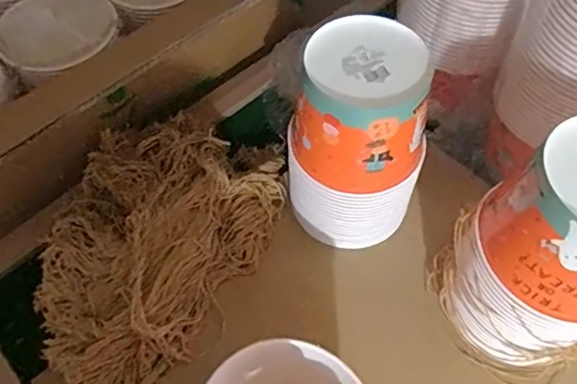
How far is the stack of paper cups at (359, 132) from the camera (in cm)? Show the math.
Edges: (369, 14), (350, 250)
Actual span ≈ 28.0 cm
Span in the image = √((369 − 350)² + (250 − 14)²) = 237 px
Focal length ≈ 540 px
Distance = focal length × actual span ÷ span in the image = 540 × 28.0 ÷ 237 = 63.8 cm
